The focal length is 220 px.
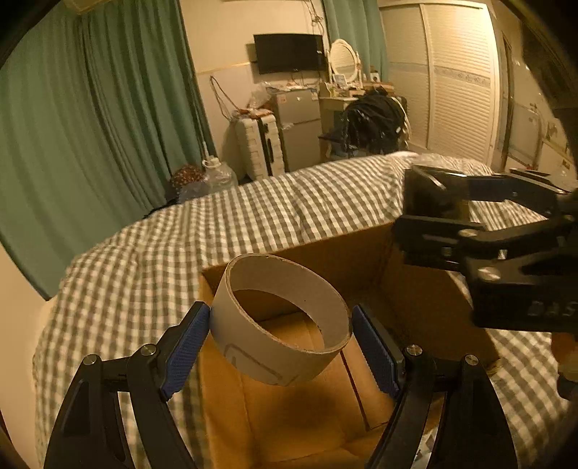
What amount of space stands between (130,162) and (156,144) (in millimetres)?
300

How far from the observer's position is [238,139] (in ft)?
5.97

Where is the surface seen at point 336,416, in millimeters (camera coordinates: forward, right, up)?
(170, 56, -170)

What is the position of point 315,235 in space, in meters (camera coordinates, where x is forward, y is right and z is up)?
(0.335, 0.053, 0.018)

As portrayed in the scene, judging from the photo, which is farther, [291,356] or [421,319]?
[421,319]

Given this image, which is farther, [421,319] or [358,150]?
[358,150]

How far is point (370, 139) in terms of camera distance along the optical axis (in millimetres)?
1170

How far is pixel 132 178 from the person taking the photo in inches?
65.05

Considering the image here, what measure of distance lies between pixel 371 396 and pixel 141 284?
322mm

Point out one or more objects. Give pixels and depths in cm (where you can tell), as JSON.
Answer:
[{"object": "open cardboard box", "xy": [289, 415], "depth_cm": 17.8}, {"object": "dark container", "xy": [430, 195]}, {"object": "grey-and-white checked bedcover", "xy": [253, 209], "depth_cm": 39.8}, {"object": "wide cardboard ring", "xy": [253, 346]}, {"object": "black bag", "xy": [372, 119], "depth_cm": 108.1}, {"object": "small fridge", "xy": [300, 126], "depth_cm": 168.7}]

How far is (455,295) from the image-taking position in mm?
147

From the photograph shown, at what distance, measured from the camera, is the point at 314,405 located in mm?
183

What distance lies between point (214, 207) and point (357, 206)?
0.893ft

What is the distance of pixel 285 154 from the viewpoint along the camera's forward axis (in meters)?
1.78

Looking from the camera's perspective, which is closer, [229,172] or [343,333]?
[343,333]

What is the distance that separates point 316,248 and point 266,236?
149mm

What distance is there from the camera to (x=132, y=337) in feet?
0.69

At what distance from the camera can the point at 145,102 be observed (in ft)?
4.56
